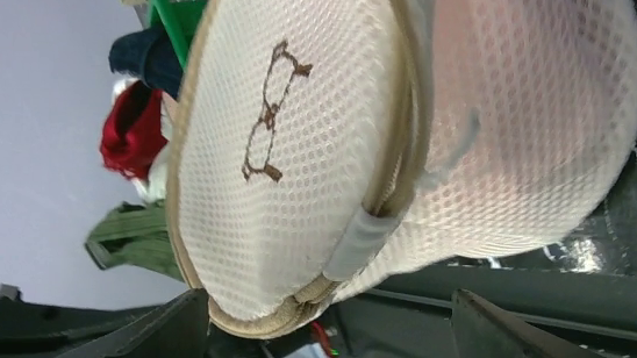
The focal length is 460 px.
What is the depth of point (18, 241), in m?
0.72
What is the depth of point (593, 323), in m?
0.24
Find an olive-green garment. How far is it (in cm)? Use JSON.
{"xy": [130, 237], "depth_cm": 63.5}
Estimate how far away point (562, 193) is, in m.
0.17
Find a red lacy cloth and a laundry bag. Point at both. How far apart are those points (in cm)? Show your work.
Red lacy cloth: at (133, 141), depth ≈ 52.4 cm
Laundry bag: at (391, 115), depth ≈ 11.3 cm
Difference in the image plane ≈ 26.0 cm
Depth difference = 52.4 - 11.3 = 41.1 cm
Straight-line distance = sqrt(difference in the image plane^2 + depth difference^2) = sqrt(26.0^2 + 41.1^2) = 48.6 cm
